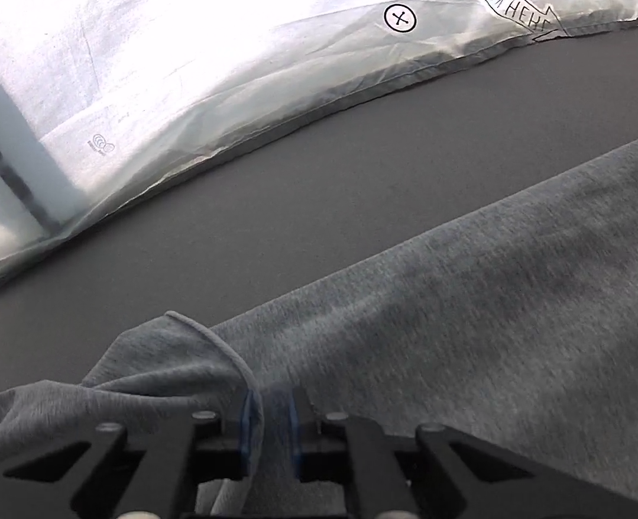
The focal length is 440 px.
the grey garment at (528, 303) range from camera: 18 centimetres.
the point at (636, 423) range from camera: 13 centimetres.
the point at (560, 500) range from camera: 5 centimetres.
